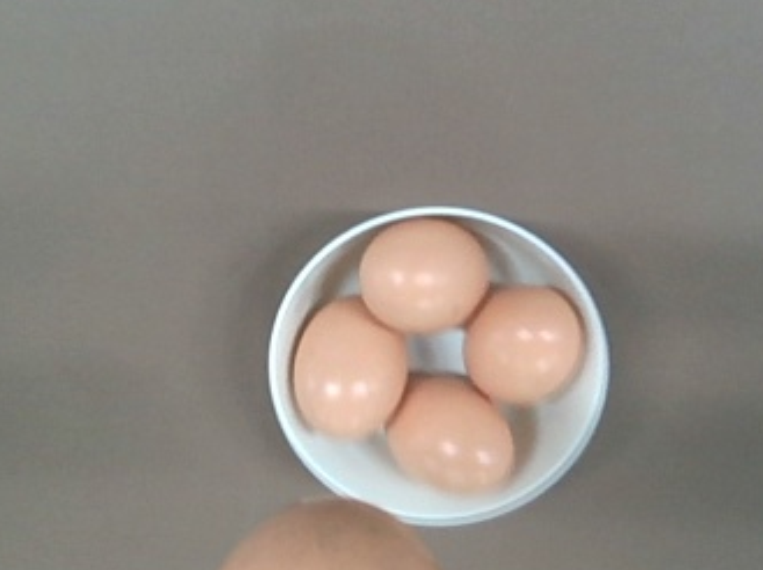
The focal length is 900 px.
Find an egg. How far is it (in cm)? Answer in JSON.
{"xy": [425, 269], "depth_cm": 29.9}
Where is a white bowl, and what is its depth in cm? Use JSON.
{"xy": [550, 432], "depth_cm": 33.3}
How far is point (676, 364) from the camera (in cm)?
36.3
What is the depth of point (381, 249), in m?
0.302
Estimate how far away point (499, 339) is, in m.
0.313
